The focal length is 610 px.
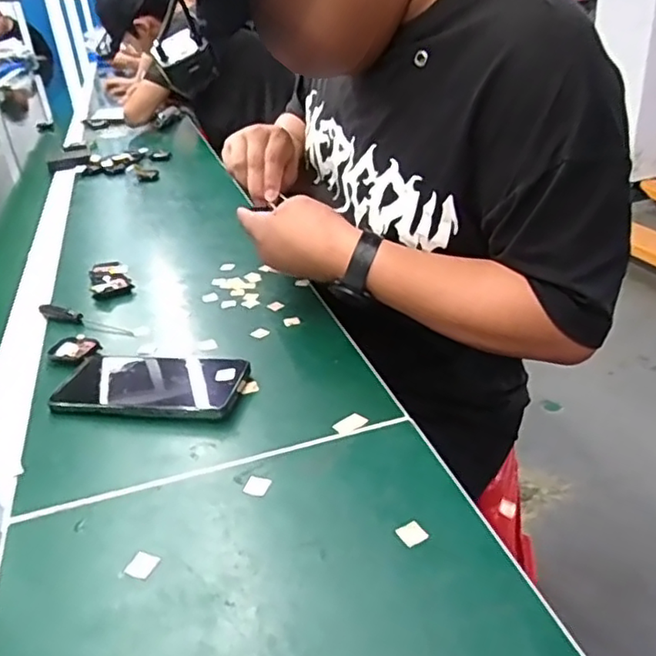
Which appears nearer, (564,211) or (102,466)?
(102,466)

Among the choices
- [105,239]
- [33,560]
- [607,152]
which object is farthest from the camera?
[105,239]

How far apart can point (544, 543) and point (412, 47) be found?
3.403 ft

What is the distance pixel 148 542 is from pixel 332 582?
12.3 centimetres

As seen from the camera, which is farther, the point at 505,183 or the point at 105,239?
the point at 105,239

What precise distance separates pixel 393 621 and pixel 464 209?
396 millimetres

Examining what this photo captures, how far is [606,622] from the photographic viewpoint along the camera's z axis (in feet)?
3.564

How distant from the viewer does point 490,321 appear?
22.84 inches

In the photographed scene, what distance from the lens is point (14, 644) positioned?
340 mm

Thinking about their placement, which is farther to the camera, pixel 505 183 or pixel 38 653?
pixel 505 183

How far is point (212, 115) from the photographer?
5.522 feet

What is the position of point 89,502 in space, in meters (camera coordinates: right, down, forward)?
(-0.168, 0.123, 0.430)

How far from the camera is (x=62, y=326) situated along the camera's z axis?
665 millimetres

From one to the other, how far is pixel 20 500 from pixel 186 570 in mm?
148

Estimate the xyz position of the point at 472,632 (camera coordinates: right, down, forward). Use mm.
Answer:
(78, 165, 331)

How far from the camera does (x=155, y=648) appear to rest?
0.332 m

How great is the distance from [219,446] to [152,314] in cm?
25.3

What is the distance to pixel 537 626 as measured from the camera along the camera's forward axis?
330 millimetres

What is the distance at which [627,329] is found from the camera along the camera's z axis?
6.740 ft

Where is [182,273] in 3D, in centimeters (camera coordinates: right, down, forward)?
(-18.6, -6.9, 77.9)

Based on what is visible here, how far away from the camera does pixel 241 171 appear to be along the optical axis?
712 millimetres

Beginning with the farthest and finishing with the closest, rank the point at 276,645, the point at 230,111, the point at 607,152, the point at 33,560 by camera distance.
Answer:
the point at 230,111
the point at 607,152
the point at 33,560
the point at 276,645

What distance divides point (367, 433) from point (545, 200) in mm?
260
